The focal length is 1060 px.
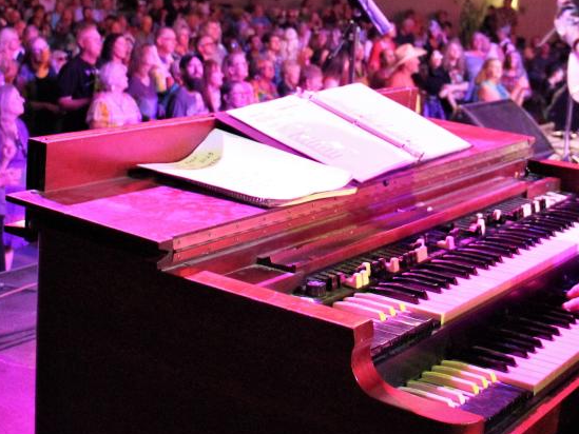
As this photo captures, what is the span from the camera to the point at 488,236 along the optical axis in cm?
280

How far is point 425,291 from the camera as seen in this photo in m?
2.34

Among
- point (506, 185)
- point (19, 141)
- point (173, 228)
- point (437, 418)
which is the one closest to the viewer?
point (437, 418)

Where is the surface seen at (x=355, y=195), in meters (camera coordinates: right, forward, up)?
(0.16, 2.61, 0.05)

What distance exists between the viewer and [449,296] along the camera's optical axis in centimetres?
232

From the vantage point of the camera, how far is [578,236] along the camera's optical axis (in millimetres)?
2877

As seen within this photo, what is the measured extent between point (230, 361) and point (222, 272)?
0.22 meters

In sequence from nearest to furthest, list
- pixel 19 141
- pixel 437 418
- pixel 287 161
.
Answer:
pixel 437 418 → pixel 287 161 → pixel 19 141

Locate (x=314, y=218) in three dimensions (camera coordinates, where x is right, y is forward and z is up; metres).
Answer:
(0.06, 2.48, 0.00)

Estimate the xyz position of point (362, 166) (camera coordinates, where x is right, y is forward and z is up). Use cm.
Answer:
(18, 266, 13)

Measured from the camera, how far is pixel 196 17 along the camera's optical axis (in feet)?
50.6

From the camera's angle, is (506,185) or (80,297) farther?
(506,185)

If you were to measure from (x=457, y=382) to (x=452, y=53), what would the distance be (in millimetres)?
10454

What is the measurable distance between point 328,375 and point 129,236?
496 mm

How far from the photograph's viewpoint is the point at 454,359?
2.33m

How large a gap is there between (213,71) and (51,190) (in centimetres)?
664

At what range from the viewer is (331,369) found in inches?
75.4

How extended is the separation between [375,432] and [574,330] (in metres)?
0.84

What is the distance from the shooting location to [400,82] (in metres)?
9.52

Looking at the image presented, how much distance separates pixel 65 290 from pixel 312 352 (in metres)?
0.67

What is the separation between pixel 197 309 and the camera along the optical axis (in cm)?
210

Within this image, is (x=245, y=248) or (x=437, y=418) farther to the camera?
(x=245, y=248)

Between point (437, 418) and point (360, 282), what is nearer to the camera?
point (437, 418)
